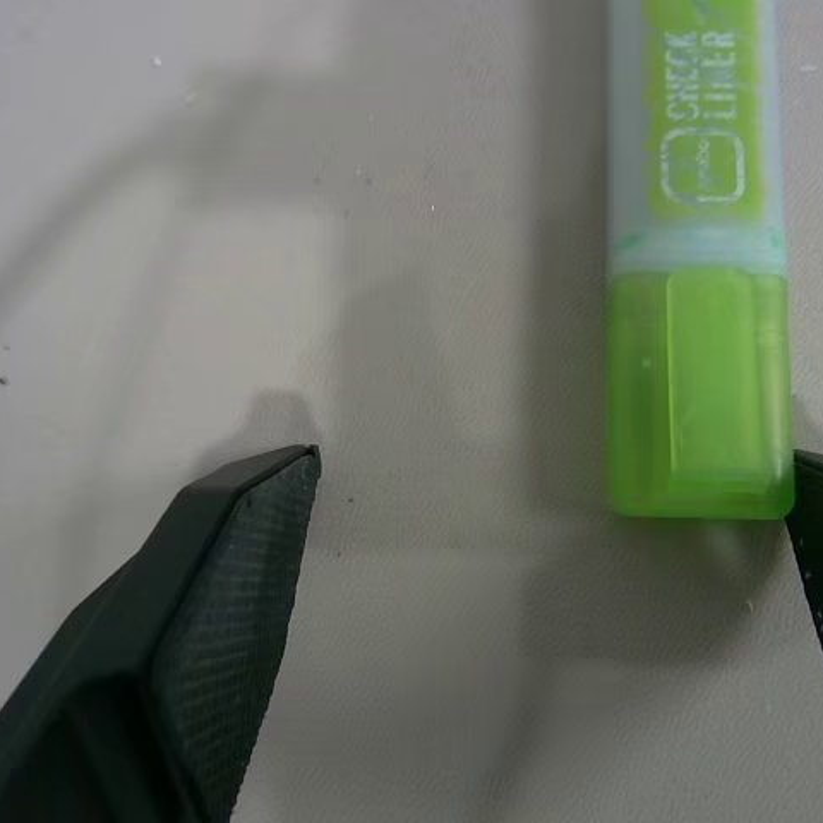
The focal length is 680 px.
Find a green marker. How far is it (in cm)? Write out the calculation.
Pixel: (700, 412)
Edge pixels: (611, 259), (786, 259)
Apparent span = 786 − 611 = 175 px
Physical span ≈ 2.4 cm
Distance = focal length × physical span ÷ apparent span = 680 × 2.4 ÷ 175 = 9.3 cm
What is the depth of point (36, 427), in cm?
10.9
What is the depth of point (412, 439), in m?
0.106
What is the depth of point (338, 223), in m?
0.113
